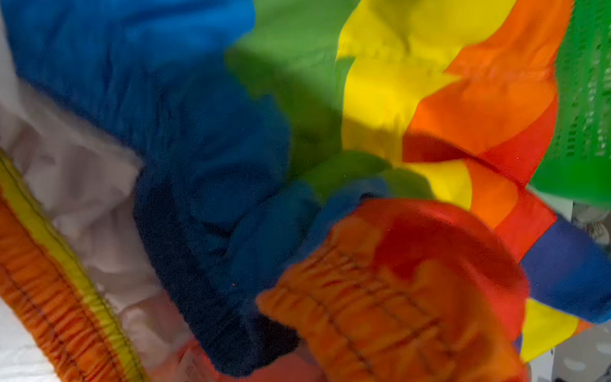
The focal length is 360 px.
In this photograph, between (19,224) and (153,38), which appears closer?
(19,224)

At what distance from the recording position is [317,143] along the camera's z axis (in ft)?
0.645

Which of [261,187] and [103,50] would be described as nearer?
[103,50]

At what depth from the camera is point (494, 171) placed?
282 mm

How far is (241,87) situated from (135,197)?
6.5 centimetres

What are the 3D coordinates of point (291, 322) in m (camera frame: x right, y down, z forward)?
(-0.005, 0.035, 0.101)

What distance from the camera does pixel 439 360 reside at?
93mm

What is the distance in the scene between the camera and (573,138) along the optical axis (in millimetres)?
461

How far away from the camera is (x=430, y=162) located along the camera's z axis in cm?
24.7

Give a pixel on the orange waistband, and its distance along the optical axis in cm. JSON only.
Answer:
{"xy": [71, 309], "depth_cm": 12.4}

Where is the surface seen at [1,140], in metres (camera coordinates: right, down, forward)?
(-0.108, -0.017, 0.110)

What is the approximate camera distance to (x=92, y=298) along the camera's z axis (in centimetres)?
13.0

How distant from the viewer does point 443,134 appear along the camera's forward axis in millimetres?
251

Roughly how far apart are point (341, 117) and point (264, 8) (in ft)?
0.229

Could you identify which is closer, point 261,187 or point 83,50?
point 83,50

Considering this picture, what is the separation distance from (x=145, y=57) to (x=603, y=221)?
0.806 m

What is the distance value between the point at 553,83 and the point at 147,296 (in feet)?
0.851

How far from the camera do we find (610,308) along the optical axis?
0.402m
